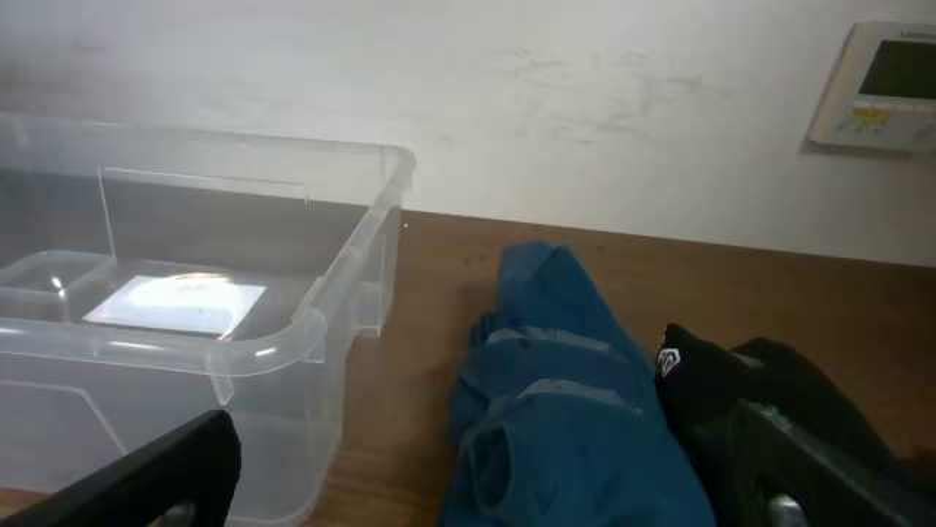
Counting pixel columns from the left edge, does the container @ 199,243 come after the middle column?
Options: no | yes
no
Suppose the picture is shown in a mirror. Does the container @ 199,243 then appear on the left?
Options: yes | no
no
